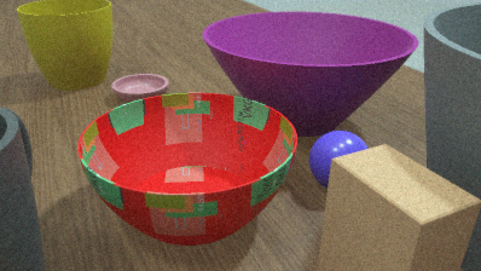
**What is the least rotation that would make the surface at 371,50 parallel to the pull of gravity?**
32 degrees

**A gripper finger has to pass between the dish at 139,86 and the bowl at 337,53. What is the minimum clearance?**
73 millimetres

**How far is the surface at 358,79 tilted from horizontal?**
60 degrees

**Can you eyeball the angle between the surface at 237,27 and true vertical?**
28 degrees

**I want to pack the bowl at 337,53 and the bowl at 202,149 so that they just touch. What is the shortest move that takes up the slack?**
20 millimetres

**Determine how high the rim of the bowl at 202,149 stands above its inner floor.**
47 millimetres

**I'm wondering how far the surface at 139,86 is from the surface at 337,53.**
203 millimetres

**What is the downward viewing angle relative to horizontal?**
27 degrees

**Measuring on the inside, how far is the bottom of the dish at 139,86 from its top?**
11 millimetres

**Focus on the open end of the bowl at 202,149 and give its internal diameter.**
122 millimetres

